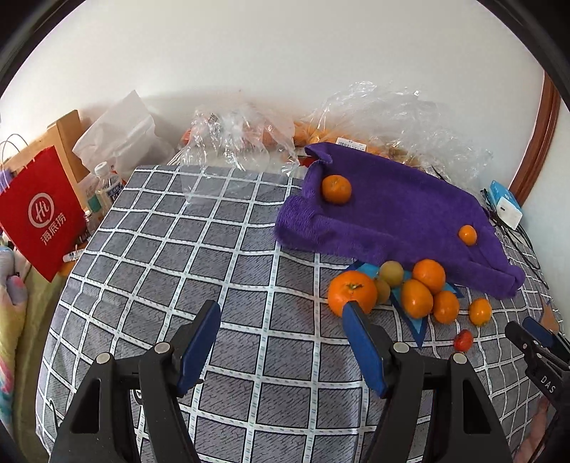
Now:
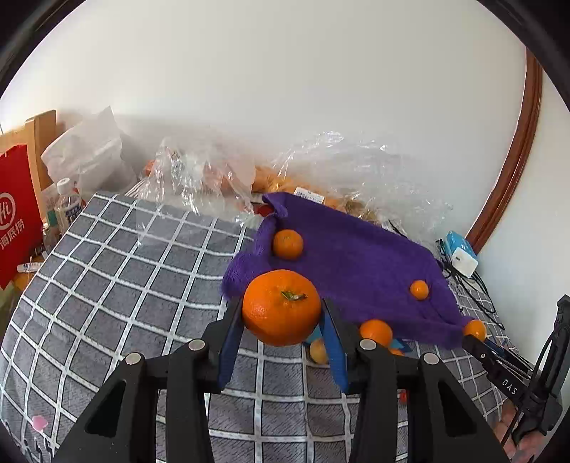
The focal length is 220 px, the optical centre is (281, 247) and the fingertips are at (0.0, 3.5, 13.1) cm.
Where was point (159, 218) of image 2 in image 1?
[204, 178]
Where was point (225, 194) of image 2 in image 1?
[268, 148]
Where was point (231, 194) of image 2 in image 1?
[273, 148]
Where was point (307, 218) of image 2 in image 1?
[352, 164]
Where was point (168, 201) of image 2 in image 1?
[211, 162]
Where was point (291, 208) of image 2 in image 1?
[335, 156]
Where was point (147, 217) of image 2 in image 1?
[192, 179]
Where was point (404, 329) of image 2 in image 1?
[455, 273]
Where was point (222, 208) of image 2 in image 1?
[267, 161]
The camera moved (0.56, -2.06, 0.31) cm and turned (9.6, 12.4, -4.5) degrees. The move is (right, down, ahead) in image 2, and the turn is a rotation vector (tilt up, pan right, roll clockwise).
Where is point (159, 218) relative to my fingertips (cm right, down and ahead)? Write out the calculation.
In image 1: (204, 178)
Lens distortion: too large to triangulate
Estimated depth: about 26.3 cm
Right of the camera: about -16.7 cm
Down from the camera: about -4.0 cm
From the fingertips = (right, down, depth) - fingertips = (-16.7, -4.0, 26.3) - (0.0, 3.5, 13.1) = (-16.7, -7.5, 13.2) cm
Is that point where the fingertips would close? no
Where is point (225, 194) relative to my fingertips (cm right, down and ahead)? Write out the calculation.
In image 1: (268, 148)
Lens distortion: small
With the camera's turn undone = (268, 148) rotated by (-9.6, -12.4, 4.5) degrees = (227, 185)
Parallax in y = 185 - 194 = -9 px, too small to triangulate
Estimated depth: about 30.2 cm
Right of the camera: about -8.1 cm
Down from the camera: about -7.7 cm
From the fingertips = (right, down, depth) - fingertips = (-8.1, -7.7, 30.2) - (0.0, 3.5, 13.1) = (-8.1, -11.2, 17.1) cm
Is that point where the fingertips would close? no
